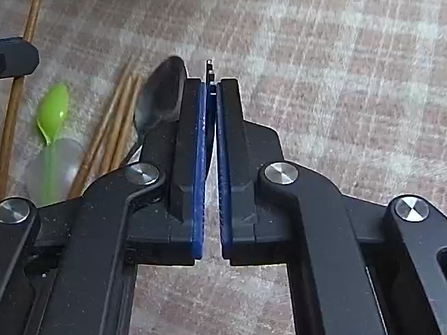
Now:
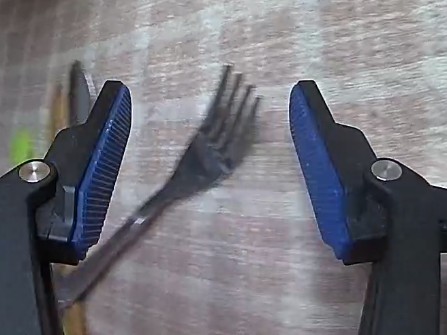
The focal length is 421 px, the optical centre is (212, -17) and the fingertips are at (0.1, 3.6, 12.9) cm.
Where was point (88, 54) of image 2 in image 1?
[182, 52]
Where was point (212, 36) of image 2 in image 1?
[331, 94]
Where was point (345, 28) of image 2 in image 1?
[438, 128]
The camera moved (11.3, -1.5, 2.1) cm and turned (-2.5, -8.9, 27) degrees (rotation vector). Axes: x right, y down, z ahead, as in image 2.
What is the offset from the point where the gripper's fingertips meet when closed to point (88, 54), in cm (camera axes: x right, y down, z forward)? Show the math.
In image 1: (182, 52)
Lens distortion: small
With the camera's turn undone = (182, 52) rotated by (2.5, 8.9, -27) degrees = (276, 25)
Disparity in x = 276 - 88 = 188 px
Pixels from centre = 276 - 212 = 64 px
Depth = (focal length · move right - pixels from centre · move ahead) / disparity = (421 · 11.3 - 64 · 2.1) / 188 = (4757.3 - 134.4) / 188 = 4622.9 / 188 = 24.6 cm
Right of the camera ≈ -7.5 cm
Down from the camera ≈ 4.3 cm
From the fingertips = (right, down, depth) - fingertips = (-7.5, 4.3, 24.6) - (0.1, 3.6, 12.9) = (-7.6, 0.7, 11.7) cm
Between the fingers? no
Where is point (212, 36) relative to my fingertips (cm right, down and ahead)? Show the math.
In image 1: (331, 94)
Lens distortion: small
With the camera's turn undone = (331, 94) rotated by (2.5, 8.9, -27) degrees = (438, -4)
Disparity in x = 438 - 212 = 226 px
Pixels from centre = 438 - 212 = 226 px
Depth = (focal length · move right - pixels from centre · move ahead) / disparity = (421 · 11.3 - 226 · 2.1) / 226 = (4757.3 - 474.6) / 226 = 4282.7 / 226 = 18.9 cm
Right of the camera = (x - centre x) · depth / focal length = (212 - 212) · 18.9 / 421 = 0.0 cm
Down from the camera = (y - centre y) · depth / focal length = (36 - (-17)) · 18.9 / 421 = 2.4 cm
From the fingertips = (right, down, depth) - fingertips = (0.0, 2.4, 18.9) - (0.1, 3.6, 12.9) = (-0.1, -1.2, 6.0) cm
Between the fingers? no
